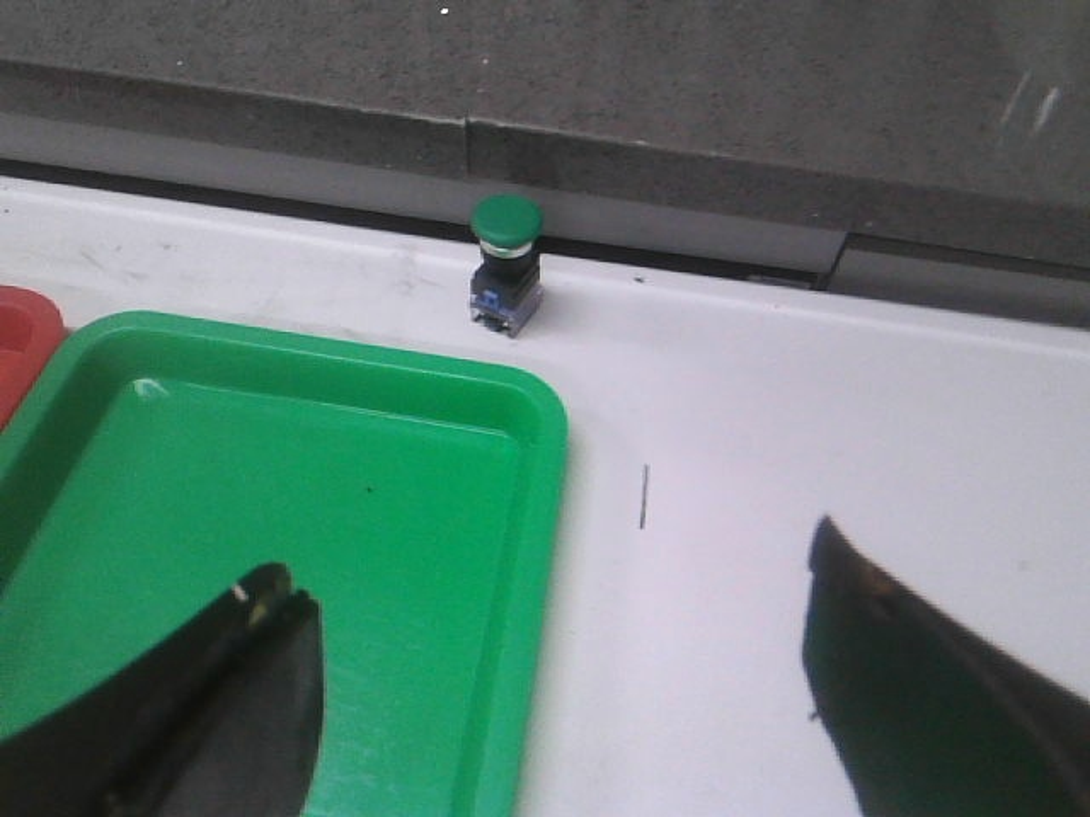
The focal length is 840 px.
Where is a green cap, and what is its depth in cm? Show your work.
Pixel: (504, 222)
Endpoints: (470, 222), (542, 222)
Size in pixels = 542 - 470 = 72 px
Real size ~ 3.8 cm
Distance from the camera = focal length * real size / size in pixels = 840 * 3.8 / 72 = 44.3 cm
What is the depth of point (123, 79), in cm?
47.0
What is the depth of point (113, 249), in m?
0.52
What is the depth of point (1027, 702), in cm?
7.5
